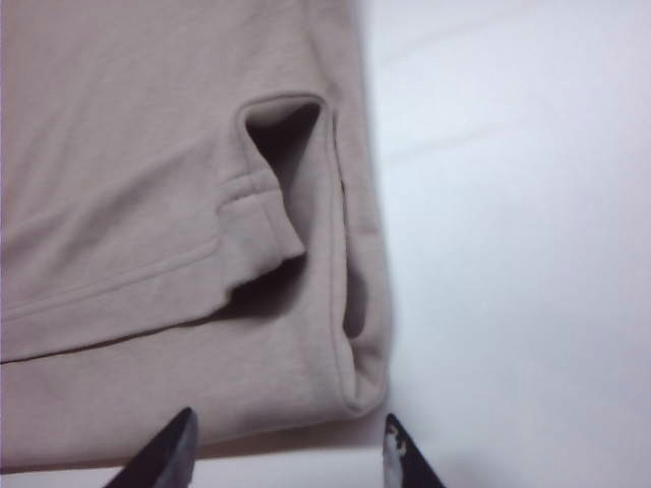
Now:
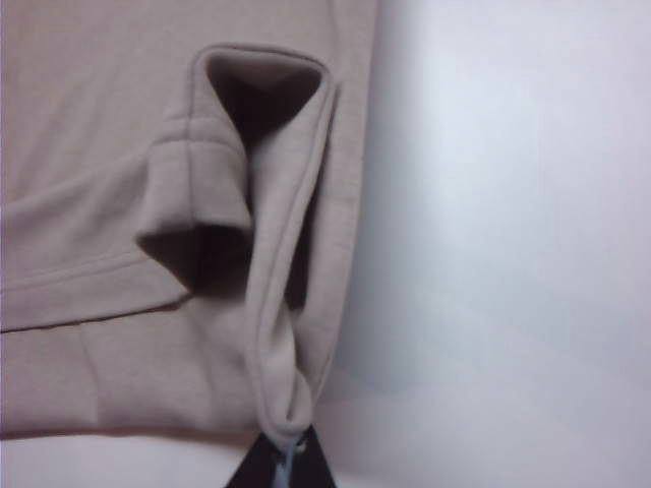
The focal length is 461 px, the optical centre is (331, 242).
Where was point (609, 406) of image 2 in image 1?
out of view
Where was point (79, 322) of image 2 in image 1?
out of view
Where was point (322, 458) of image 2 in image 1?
on the gripper
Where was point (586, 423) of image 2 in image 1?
out of view
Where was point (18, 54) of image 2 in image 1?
out of view
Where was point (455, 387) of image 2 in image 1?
out of view
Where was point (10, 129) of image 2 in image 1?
out of view
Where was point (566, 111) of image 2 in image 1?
out of view
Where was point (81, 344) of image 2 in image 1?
out of view
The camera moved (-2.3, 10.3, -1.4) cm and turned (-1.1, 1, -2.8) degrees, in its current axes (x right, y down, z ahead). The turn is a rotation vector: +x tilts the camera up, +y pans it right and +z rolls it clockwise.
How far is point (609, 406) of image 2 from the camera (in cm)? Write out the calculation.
Match in image 1: out of view, so can't triangulate
Estimated depth: about 11.1 cm
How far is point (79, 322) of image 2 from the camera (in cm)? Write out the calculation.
Match in image 1: out of view, so can't triangulate
Estimated depth: about 21.3 cm
